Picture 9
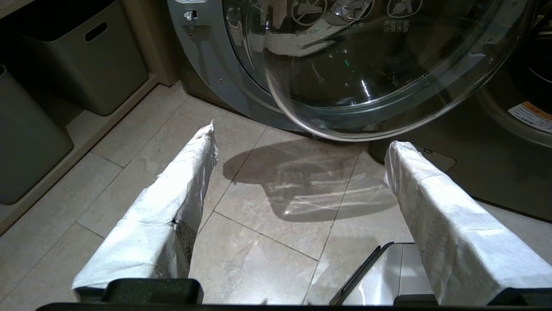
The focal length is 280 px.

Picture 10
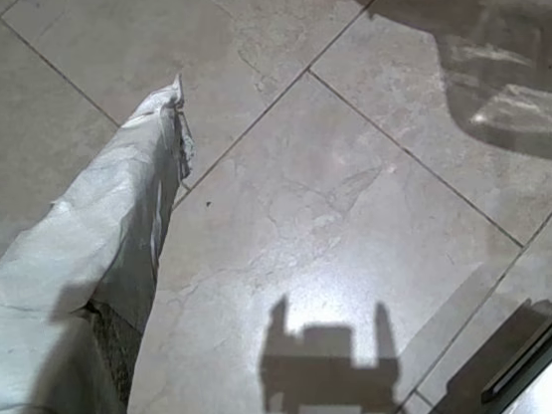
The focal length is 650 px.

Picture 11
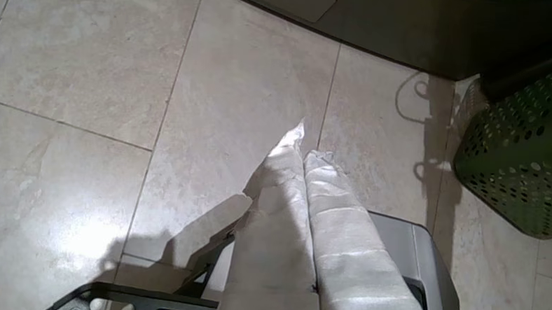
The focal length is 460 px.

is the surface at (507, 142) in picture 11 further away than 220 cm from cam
No.
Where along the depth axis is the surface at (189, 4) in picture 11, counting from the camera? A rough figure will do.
100 cm.
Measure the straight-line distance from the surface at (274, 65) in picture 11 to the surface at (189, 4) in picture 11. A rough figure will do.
22 cm.
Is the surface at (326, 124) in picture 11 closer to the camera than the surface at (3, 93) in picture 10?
No.
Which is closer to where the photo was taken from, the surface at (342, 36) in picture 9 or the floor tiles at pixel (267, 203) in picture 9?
The surface at (342, 36) in picture 9.
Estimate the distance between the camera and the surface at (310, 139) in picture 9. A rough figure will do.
101 cm.
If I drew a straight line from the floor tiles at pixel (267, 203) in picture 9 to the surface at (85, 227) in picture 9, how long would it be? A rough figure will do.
54 cm.
